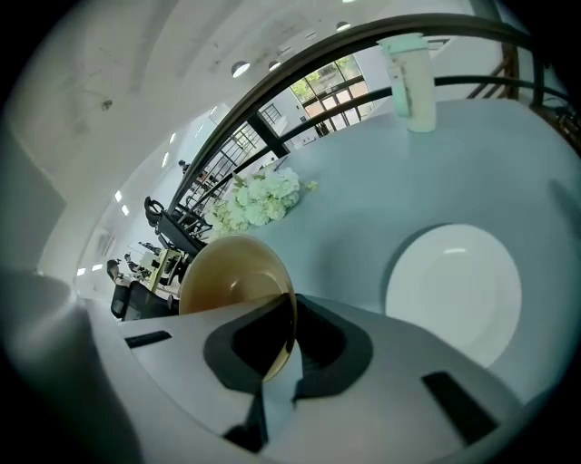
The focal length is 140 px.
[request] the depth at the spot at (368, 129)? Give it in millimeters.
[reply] Looks like 282 millimeters.
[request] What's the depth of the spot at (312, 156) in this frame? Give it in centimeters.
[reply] About 35.9 centimeters from the camera.
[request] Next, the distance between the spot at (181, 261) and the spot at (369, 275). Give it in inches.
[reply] Close to 65.6 inches.
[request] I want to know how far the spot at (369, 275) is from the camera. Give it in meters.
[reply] I'd say 0.141 meters.
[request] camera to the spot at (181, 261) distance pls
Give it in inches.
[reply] I'd say 47.0 inches.
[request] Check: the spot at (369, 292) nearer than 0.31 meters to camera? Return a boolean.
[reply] True
